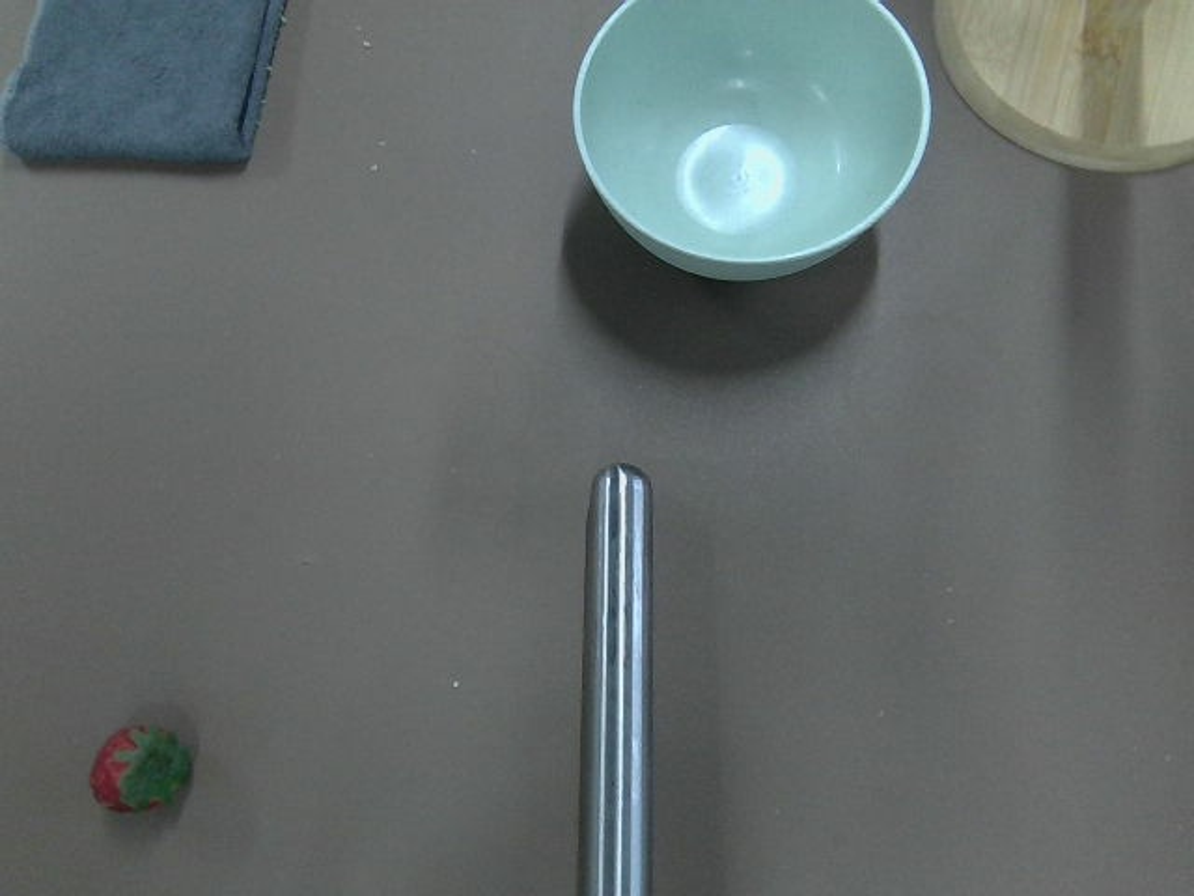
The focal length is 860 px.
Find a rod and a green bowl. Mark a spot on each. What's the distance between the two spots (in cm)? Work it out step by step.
Rod: at (616, 671), depth ≈ 31.6 cm
Green bowl: at (749, 131), depth ≈ 37.8 cm
Gap across the image ≈ 22.8 cm
Depth gap = 37.8 − 31.6 = 6.2 cm
Total distance = √(gap across the image² + depth gap²) = √(22.8² + 6.2²) = 23.6 cm
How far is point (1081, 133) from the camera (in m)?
0.365
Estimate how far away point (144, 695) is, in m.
0.345
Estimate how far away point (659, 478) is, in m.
0.352
